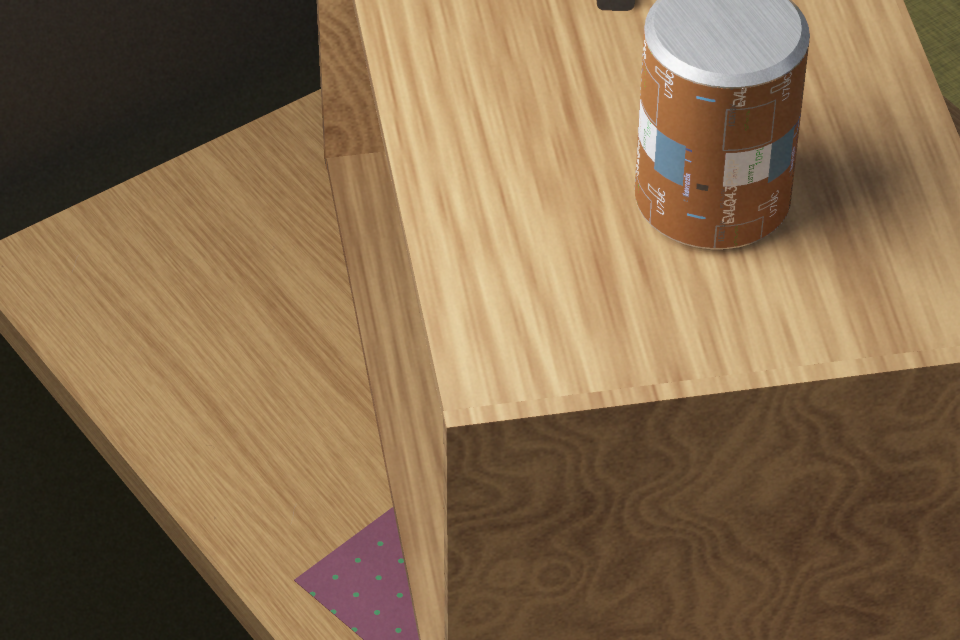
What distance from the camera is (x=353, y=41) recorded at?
1747mm

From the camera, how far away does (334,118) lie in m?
1.790

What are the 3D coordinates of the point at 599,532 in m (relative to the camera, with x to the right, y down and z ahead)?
(0.056, 0.099, 1.366)

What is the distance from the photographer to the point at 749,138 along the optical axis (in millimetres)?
1313

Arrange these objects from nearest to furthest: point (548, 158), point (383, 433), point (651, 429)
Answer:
point (651, 429) < point (548, 158) < point (383, 433)

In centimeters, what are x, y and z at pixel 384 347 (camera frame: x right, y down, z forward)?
(-5.5, 1.6, 170.5)

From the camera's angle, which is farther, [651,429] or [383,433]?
[383,433]

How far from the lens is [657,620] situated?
1424 millimetres

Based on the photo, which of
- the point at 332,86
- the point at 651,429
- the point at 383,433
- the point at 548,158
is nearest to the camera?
the point at 651,429

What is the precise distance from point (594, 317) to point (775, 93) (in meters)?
0.133

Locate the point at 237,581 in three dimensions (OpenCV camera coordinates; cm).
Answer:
(-13.2, 14.3, 160.0)

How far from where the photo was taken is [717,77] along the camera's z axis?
1.289 m

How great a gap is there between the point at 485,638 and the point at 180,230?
465mm

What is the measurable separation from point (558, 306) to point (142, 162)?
589 millimetres

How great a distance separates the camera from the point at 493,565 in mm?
1370

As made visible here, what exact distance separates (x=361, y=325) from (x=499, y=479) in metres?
0.406

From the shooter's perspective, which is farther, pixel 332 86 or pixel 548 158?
pixel 332 86

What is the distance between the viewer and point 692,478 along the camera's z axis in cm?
134.9

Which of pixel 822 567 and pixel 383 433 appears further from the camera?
pixel 383 433

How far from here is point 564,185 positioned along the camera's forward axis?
1398 millimetres

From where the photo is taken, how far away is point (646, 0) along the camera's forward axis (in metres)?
1.489

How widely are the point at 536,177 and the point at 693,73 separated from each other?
135 mm

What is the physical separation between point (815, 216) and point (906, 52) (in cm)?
12.8
